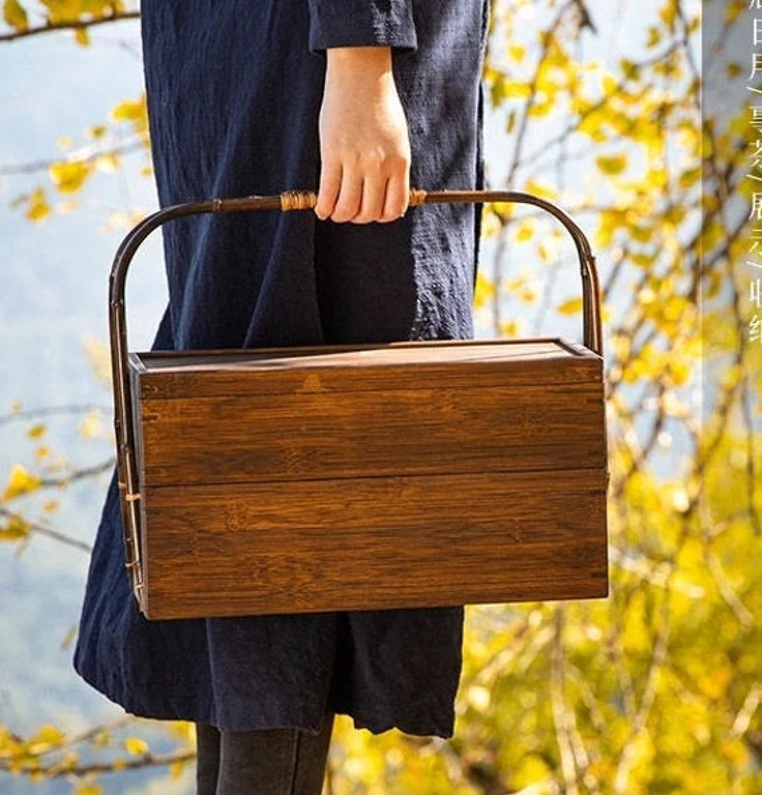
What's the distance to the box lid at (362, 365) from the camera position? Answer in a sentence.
Looking through the camera, the box lid at (362, 365) is about 1.88 meters away.
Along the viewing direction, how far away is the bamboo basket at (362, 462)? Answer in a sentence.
The bamboo basket at (362, 462) lies at roughly 1.90 meters from the camera.
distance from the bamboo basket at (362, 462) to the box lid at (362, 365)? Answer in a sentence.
The real-world distance between the bamboo basket at (362, 462) and the box lid at (362, 365) is approximately 0.08 meters.
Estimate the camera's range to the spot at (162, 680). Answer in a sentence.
The distance from the camera to the spot at (162, 680) is 2.03 meters.
